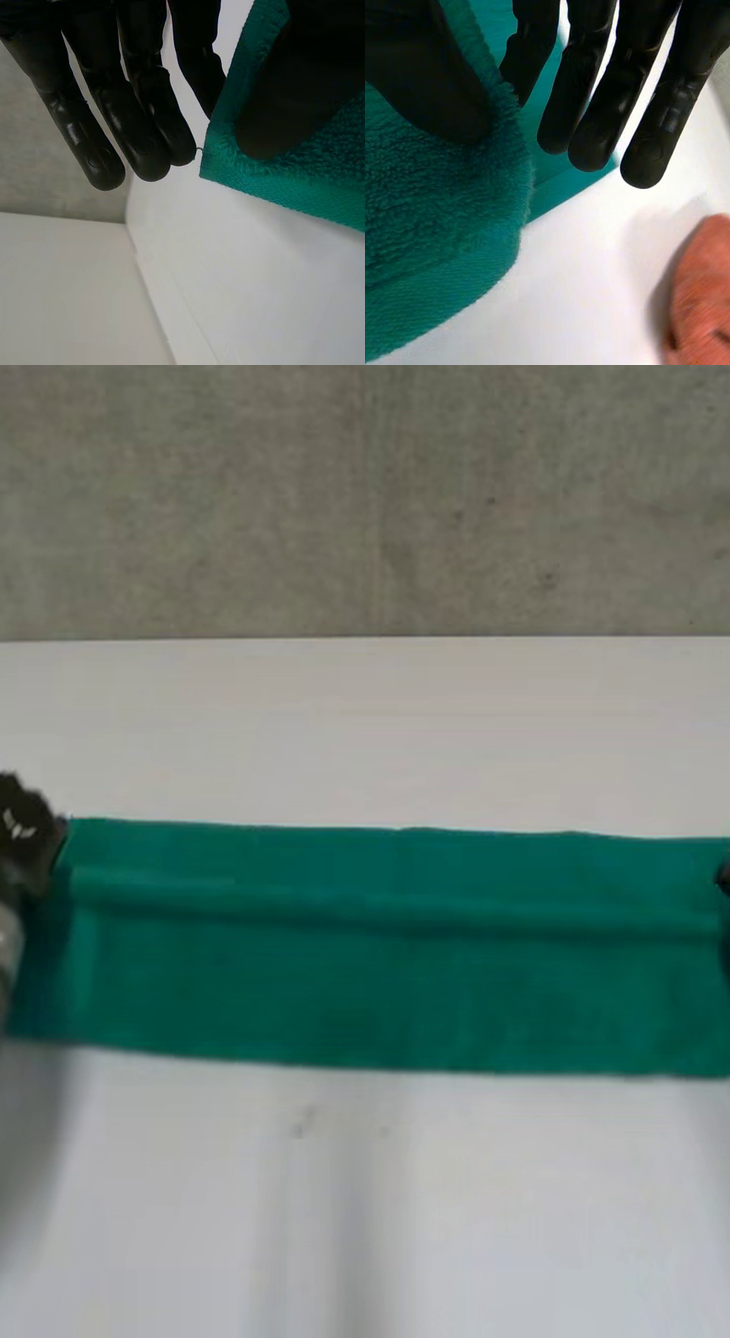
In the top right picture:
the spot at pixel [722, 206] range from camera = 41.9 cm
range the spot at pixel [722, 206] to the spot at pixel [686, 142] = 9.9 cm
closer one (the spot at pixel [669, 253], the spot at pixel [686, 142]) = The spot at pixel [669, 253]
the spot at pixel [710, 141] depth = 45.4 cm
